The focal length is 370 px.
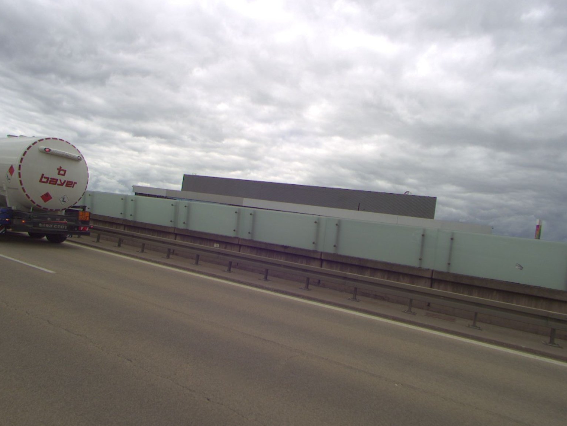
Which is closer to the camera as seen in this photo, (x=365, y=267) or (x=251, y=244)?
(x=365, y=267)

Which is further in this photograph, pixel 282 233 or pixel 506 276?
pixel 282 233

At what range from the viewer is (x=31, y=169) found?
1008 centimetres

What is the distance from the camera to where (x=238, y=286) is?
30.0ft

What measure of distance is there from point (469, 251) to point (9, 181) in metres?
12.8

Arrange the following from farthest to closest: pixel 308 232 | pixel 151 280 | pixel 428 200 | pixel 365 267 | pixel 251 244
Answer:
pixel 428 200 > pixel 251 244 > pixel 308 232 > pixel 365 267 > pixel 151 280

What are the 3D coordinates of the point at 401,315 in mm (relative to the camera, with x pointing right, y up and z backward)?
(2582, -2160, -8150)

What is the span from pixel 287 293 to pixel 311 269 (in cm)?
91

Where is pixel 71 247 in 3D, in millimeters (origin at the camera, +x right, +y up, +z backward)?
(-7422, -1140, -12389)

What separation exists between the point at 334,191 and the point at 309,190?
5.57m

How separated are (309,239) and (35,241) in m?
9.56

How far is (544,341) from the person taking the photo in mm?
7637

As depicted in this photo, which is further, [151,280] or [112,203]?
[112,203]

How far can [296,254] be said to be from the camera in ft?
37.0

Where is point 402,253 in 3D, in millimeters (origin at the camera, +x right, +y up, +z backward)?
(3137, -1021, -9868)

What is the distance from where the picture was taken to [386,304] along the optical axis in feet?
30.6

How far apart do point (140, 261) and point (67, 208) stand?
9.11ft

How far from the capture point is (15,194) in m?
10.5

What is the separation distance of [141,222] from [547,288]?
13243mm

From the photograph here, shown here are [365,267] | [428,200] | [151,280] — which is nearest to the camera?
[151,280]

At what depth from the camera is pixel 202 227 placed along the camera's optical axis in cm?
1318

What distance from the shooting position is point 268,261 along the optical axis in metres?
10.2

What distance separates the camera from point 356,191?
250 ft
